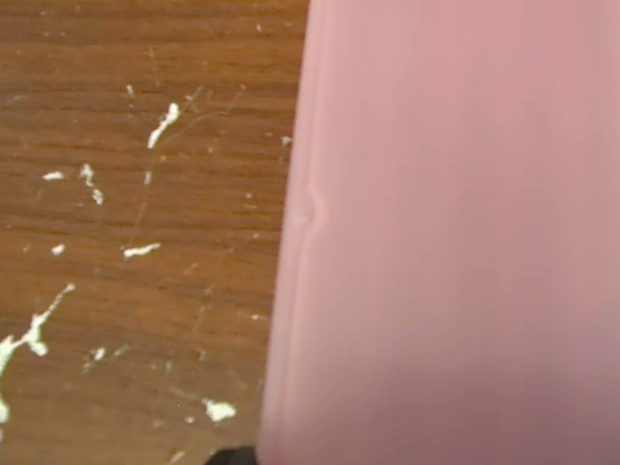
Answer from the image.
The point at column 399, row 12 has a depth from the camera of 11.8 centimeters.
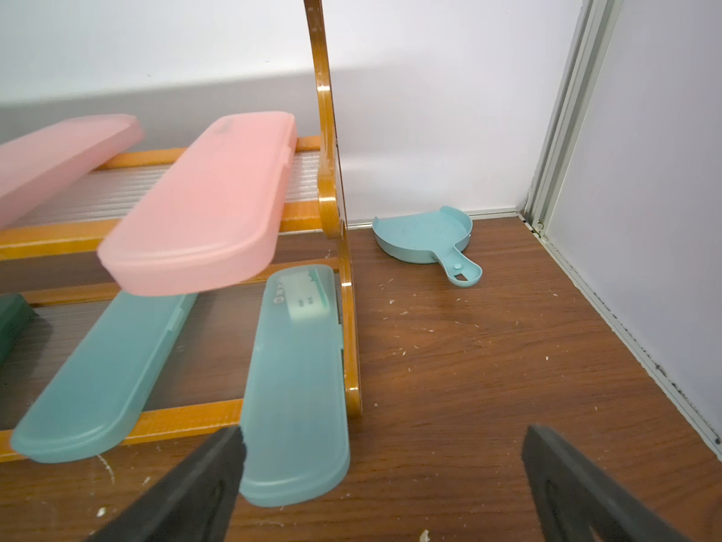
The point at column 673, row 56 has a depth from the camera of 29.6 centimeters.
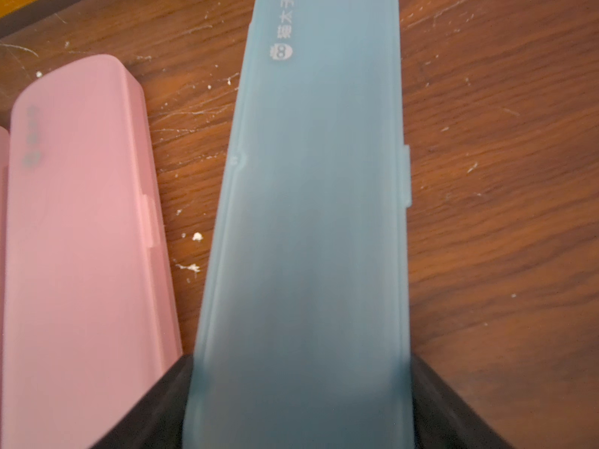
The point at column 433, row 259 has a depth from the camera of 11.5 centimeters.
